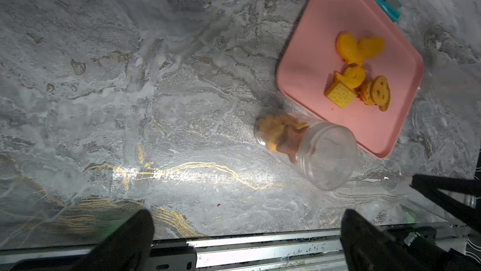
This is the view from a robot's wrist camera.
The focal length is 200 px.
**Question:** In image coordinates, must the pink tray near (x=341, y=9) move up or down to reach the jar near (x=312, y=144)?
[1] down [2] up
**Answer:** 1

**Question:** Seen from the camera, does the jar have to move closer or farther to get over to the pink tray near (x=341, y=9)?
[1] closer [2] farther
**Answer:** 2

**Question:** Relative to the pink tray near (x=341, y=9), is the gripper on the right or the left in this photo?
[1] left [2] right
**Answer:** 1

